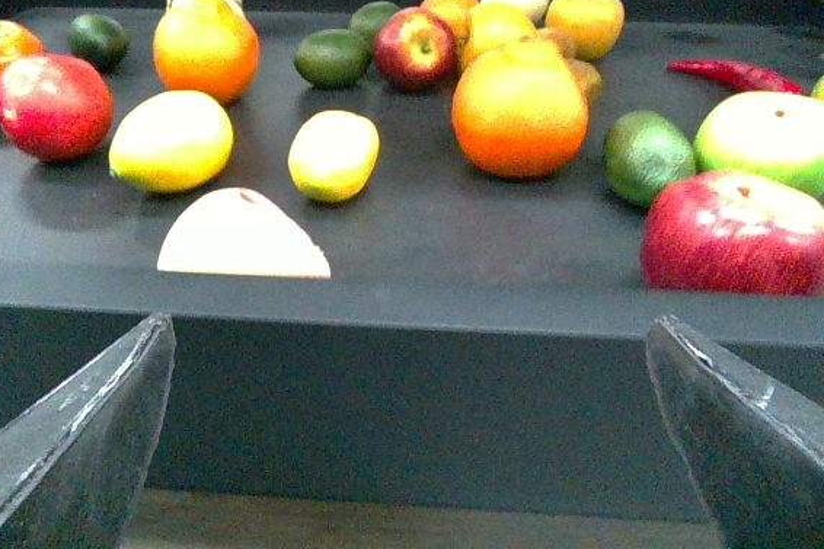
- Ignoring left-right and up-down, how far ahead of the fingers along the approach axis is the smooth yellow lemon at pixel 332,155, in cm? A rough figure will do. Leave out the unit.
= 27
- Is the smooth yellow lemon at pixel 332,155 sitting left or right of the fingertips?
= left
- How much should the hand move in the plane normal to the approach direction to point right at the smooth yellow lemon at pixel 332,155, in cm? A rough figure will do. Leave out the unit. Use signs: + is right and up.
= (-3, -9)
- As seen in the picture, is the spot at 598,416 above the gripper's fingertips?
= no
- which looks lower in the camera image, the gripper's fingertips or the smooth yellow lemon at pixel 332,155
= the gripper's fingertips
